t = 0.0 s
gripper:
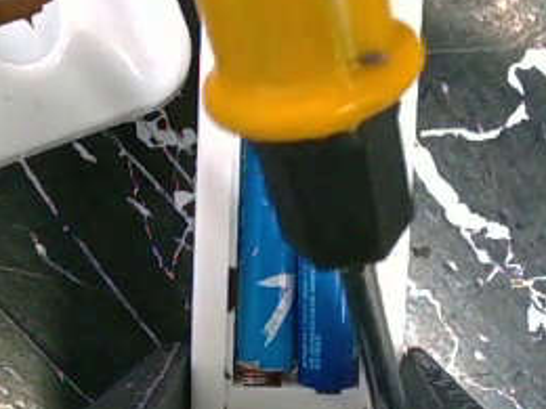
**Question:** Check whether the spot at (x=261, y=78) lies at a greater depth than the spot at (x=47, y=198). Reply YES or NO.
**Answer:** NO

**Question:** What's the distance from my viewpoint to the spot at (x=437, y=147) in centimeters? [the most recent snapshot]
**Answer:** 15.9

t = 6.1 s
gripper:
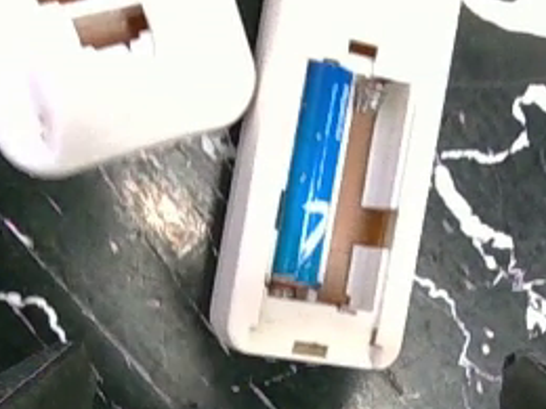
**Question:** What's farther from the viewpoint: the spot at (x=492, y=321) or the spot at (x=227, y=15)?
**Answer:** spot at (x=492, y=321)

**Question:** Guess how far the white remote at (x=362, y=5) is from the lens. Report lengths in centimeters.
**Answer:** 15.8

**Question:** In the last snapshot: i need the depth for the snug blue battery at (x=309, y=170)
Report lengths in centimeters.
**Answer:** 16.1

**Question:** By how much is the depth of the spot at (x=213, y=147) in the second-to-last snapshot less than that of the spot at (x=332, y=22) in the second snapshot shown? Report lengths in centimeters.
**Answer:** 2.2

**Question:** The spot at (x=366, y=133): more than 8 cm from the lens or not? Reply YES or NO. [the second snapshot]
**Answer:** YES

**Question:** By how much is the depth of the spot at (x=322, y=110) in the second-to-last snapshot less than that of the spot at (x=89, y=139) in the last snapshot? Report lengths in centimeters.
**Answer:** 7.9

